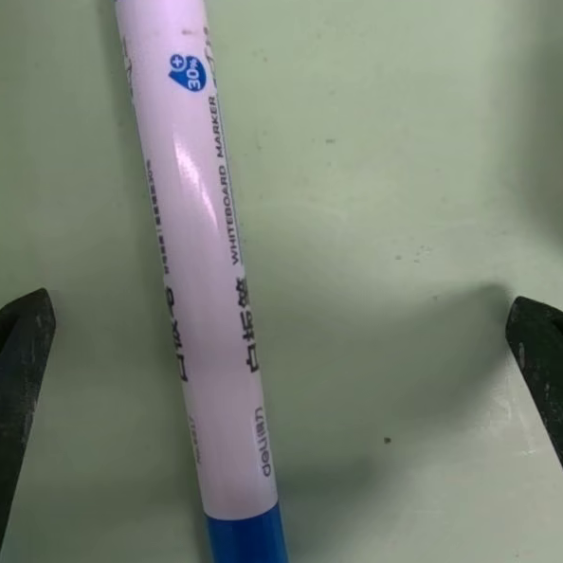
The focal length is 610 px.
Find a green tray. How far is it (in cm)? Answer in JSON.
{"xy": [384, 555], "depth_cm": 13.8}
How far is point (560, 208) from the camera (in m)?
0.13
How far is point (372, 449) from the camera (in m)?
0.14
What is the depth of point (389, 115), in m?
0.13
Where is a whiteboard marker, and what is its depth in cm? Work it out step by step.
Position in the image: (194, 225)
Endpoints: (171, 328), (251, 316)
Size in the image = √((251 - 171)² + (328 - 316)²) = 81 px
Actual size ≈ 1.5 cm
Distance from the camera = focal length × actual size / size in the image = 610 × 1.5 / 81 = 11.3 cm
